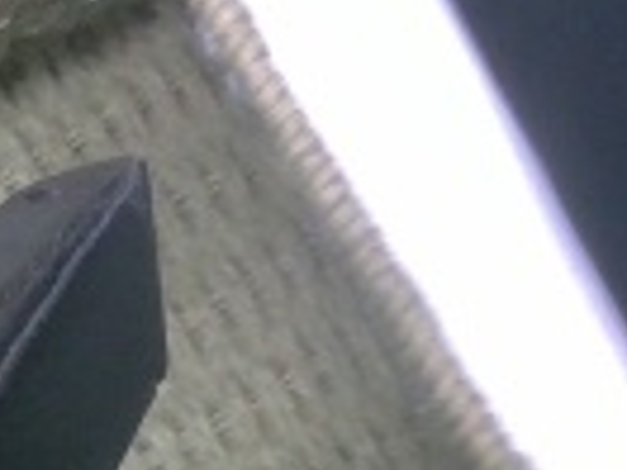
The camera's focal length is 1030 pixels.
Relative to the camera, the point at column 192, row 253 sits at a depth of 0.27 meters.
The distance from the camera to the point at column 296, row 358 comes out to 0.26 meters.
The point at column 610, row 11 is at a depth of 0.28 meters.
